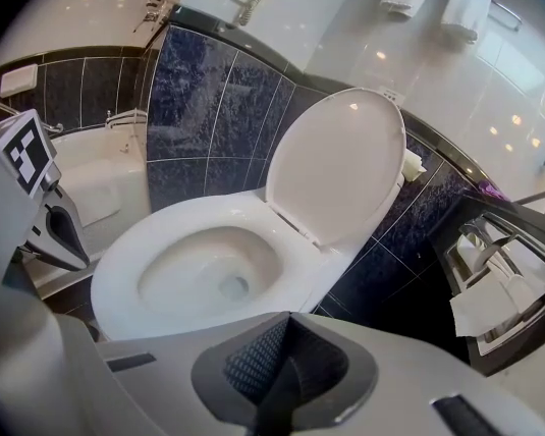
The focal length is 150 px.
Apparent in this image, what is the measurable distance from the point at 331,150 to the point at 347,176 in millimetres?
89

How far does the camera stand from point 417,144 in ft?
1.234

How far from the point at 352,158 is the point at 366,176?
0.061m

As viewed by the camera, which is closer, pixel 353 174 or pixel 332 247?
pixel 353 174

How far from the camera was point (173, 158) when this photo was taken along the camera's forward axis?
0.498 metres

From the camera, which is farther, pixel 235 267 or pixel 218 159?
pixel 218 159

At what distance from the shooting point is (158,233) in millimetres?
320

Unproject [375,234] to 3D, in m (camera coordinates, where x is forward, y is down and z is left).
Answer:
(0.547, 0.062, -0.421)

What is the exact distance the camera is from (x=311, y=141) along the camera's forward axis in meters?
0.420

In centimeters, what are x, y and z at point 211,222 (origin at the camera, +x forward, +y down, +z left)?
(41.9, 1.1, 17.0)

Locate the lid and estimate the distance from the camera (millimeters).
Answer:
[336, 163], 386 millimeters

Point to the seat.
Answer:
(117, 275)

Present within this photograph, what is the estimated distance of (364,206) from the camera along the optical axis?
346 millimetres

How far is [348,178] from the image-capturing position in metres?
0.369

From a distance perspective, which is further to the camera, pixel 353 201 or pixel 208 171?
pixel 208 171

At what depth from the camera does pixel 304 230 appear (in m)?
0.427

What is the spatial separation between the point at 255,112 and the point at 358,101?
41.9 centimetres

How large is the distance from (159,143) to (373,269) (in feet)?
3.122

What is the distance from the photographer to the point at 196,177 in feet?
2.014
